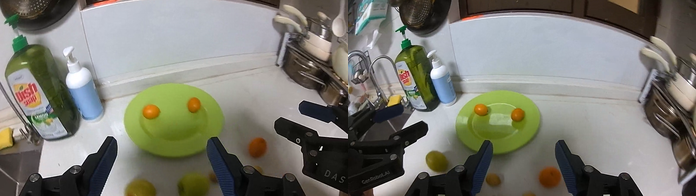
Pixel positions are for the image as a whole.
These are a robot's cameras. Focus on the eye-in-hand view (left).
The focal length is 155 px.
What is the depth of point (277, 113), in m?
0.350
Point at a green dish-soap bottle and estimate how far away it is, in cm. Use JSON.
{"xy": [40, 88], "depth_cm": 22.3}
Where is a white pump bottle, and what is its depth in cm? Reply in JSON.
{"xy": [83, 88], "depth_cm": 29.0}
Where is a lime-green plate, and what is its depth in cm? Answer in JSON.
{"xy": [174, 147], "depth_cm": 28.8}
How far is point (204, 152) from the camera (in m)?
0.288
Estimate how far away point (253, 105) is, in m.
0.380
